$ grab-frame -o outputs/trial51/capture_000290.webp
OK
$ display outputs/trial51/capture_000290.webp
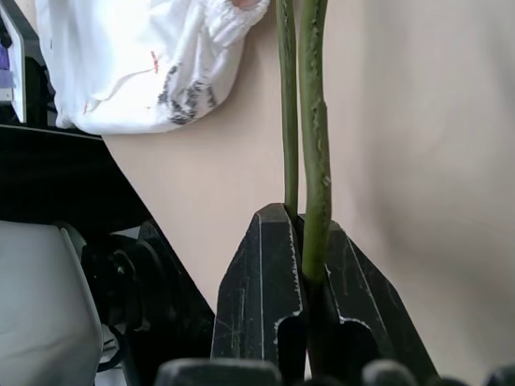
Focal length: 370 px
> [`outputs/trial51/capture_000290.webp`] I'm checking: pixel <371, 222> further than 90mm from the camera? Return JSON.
{"result": true}
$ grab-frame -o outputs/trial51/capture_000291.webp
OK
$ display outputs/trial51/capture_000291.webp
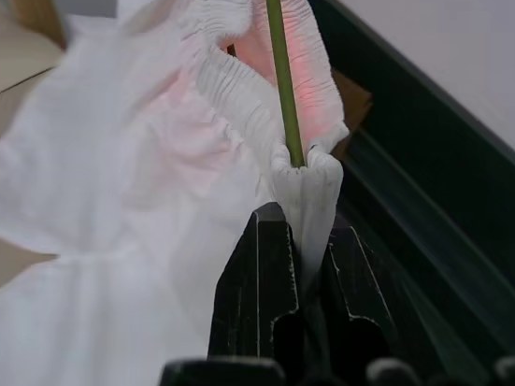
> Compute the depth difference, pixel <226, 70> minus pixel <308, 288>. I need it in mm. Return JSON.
{"result_mm": 37}
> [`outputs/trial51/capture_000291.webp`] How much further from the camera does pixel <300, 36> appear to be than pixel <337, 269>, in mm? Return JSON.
{"result_mm": 44}
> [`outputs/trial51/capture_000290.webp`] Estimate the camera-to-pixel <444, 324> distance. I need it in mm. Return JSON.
{"result_mm": 102}
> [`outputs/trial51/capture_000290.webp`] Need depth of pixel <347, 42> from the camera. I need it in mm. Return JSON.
{"result_mm": 112}
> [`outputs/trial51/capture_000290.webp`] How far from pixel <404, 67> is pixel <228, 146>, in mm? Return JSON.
{"result_mm": 84}
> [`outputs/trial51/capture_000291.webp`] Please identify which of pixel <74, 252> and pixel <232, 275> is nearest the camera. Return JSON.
{"result": "pixel <232, 275>"}
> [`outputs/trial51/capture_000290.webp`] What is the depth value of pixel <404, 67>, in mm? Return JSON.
{"result_mm": 101}
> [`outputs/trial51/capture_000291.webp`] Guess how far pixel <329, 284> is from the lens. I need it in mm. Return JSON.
{"result_mm": 66}
